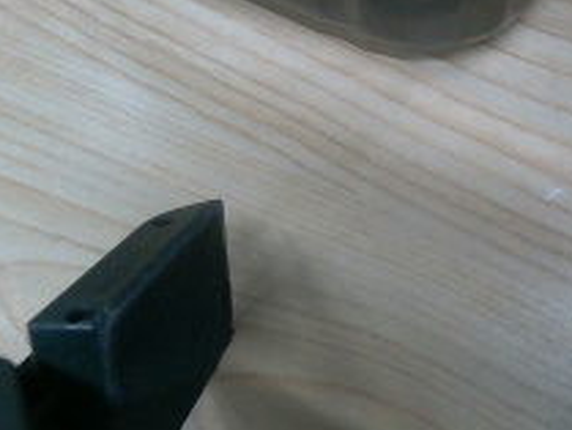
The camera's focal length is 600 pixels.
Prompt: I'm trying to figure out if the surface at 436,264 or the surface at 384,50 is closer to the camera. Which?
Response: the surface at 436,264

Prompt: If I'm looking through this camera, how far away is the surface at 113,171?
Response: approx. 12.5 cm

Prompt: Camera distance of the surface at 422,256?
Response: approx. 10.5 cm

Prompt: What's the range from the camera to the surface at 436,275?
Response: approx. 10.3 cm

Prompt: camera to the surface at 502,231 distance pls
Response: approx. 10.4 cm

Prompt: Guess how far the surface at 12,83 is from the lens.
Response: approx. 14.1 cm

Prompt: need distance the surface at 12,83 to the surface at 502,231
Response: approx. 10.9 cm

